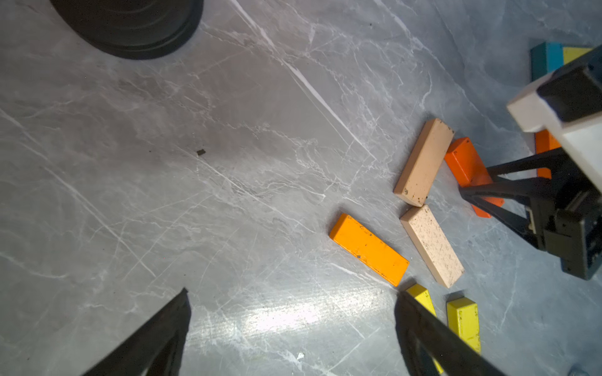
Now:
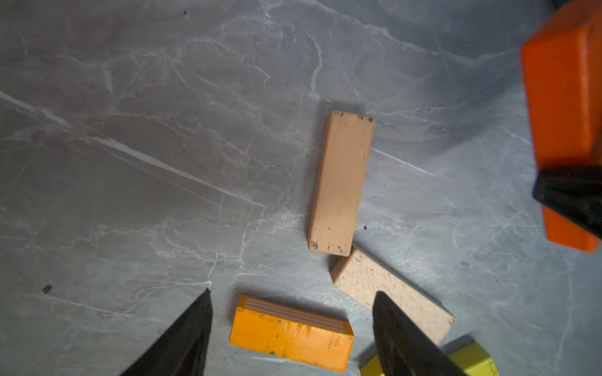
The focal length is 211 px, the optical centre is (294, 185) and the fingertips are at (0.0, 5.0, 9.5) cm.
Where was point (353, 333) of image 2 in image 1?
[408, 261]
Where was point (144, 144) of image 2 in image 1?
[317, 84]
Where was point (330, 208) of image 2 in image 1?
[420, 172]
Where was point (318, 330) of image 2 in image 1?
[390, 250]
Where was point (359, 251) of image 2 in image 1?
[427, 206]
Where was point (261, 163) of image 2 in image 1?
[382, 131]
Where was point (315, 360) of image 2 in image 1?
[383, 271]
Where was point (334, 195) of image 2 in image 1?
[424, 165]
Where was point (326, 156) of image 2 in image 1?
[426, 141]
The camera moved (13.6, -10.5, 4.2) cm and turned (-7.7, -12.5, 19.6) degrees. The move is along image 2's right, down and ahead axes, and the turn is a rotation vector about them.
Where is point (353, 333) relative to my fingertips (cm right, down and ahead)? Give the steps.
In image 1: (408, 261)
Lens distortion: small
Without the rotation = (408, 261) rotated by (7.7, 12.5, -19.6) degrees = (489, 184)
Shift in y = 184 − 333 = -149 px
Pixels from centre = 184 − 185 = -1 px
Depth = (focal length × move down − pixels from centre × move ahead) ÷ shift = (211 × (-10.5) − (-1) × 4.2) ÷ (-149) = (-2215.5 − (-4.2)) ÷ (-149) = -2211.3 ÷ (-149) = 14.8 cm
Right of the camera ≈ 4.2 cm
Down from the camera ≈ 9.7 cm
From the fingertips = (right, down, depth) − fingertips = (4.2, 9.7, 14.8) − (0.0, 5.0, 9.5) = (4.2, 4.7, 5.3) cm
Would the fingertips close on that exact spot? no
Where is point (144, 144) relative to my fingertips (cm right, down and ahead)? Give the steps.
In image 1: (317, 84)
Lens distortion: small
Without the rotation = (317, 84) rotated by (7.7, 12.5, -19.6) degrees = (323, 33)
Shift in x = 323 − 144 = 179 px
Pixels from centre = 323 − 294 = 29 px
Depth = (focal length × move right − pixels from centre × move ahead) ÷ shift = (211 × 13.6 − 29 × 4.2) ÷ 179 = (2869.6 − 121.8) ÷ 179 = 2747.8 ÷ 179 = 15.4 cm
Right of the camera ≈ -11.0 cm
Down from the camera ≈ -2.8 cm
From the fingertips = (right, down, depth) − fingertips = (-11.0, -2.8, 15.4) − (0.0, 5.0, 9.5) = (-11.0, -7.8, 5.9) cm
Would the fingertips close on that exact spot? no
